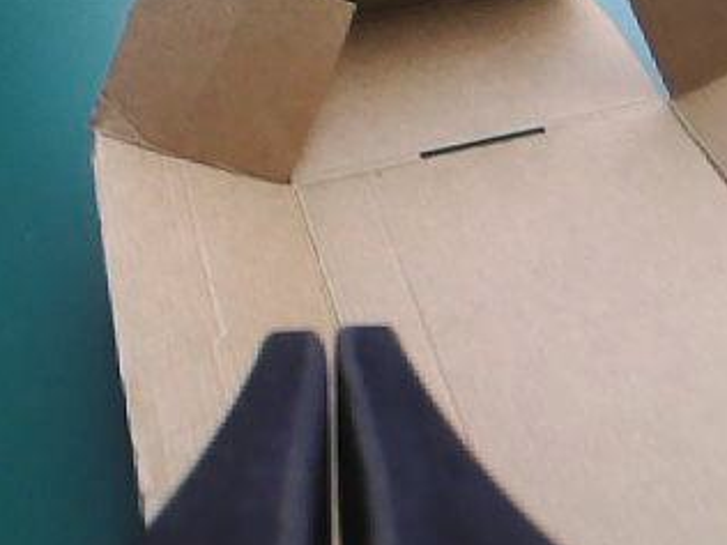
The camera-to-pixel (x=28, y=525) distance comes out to 0.40 m.
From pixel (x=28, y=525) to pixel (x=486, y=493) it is 0.35 m.
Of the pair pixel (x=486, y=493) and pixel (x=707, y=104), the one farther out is pixel (x=707, y=104).
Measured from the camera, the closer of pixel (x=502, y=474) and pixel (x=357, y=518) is pixel (x=357, y=518).
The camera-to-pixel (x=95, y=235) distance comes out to 0.49 m.
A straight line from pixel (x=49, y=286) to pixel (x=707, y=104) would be 0.30 m long.
